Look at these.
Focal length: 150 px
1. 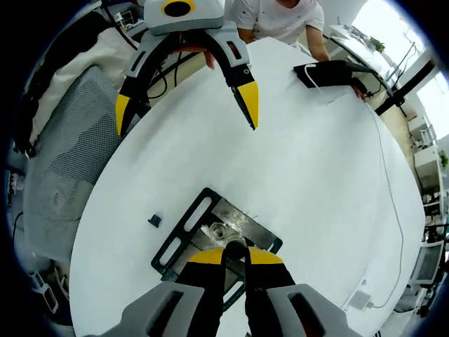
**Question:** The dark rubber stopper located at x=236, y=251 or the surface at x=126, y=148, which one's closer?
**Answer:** dark rubber stopper located at x=236, y=251

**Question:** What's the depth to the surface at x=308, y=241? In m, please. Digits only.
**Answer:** 0.197

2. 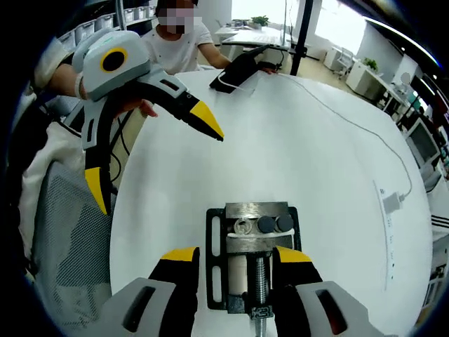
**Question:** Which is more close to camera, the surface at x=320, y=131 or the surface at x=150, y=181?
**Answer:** surface at x=150, y=181

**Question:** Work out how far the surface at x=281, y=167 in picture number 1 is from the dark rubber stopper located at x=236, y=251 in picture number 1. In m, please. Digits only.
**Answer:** 0.150

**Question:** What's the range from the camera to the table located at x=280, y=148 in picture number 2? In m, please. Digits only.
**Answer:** 0.276

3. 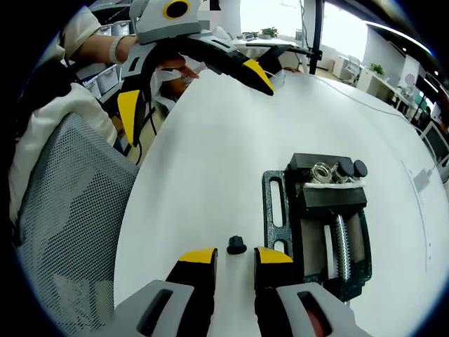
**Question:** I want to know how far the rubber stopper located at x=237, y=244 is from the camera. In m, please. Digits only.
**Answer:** 0.127

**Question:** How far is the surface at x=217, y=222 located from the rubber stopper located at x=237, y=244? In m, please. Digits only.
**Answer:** 0.036

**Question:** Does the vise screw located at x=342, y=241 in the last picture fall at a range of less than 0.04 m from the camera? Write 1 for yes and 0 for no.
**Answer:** 0

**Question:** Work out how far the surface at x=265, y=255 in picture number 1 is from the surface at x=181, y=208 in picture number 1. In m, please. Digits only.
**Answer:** 0.142

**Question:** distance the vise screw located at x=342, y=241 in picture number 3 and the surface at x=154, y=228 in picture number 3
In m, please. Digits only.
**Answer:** 0.198

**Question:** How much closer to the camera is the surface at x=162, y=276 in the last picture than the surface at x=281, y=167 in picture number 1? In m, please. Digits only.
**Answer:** 0.099

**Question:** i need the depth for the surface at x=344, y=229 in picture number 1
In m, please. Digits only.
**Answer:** 0.203

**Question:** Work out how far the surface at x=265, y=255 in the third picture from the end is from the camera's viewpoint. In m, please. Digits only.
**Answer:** 0.093

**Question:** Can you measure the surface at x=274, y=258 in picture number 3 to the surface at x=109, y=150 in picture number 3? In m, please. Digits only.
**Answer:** 0.247

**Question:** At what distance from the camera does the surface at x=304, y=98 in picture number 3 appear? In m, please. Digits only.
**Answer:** 0.300

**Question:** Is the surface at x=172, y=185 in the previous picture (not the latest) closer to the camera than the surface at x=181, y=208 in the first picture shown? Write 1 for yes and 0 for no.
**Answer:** 0

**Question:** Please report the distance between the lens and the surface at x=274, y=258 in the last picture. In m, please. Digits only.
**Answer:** 0.083

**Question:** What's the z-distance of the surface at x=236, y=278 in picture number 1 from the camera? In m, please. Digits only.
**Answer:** 0.158

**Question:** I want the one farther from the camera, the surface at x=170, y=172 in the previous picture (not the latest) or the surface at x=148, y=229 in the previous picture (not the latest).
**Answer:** surface at x=170, y=172 in the previous picture (not the latest)

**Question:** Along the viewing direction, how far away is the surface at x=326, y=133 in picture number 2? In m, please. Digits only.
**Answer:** 0.304

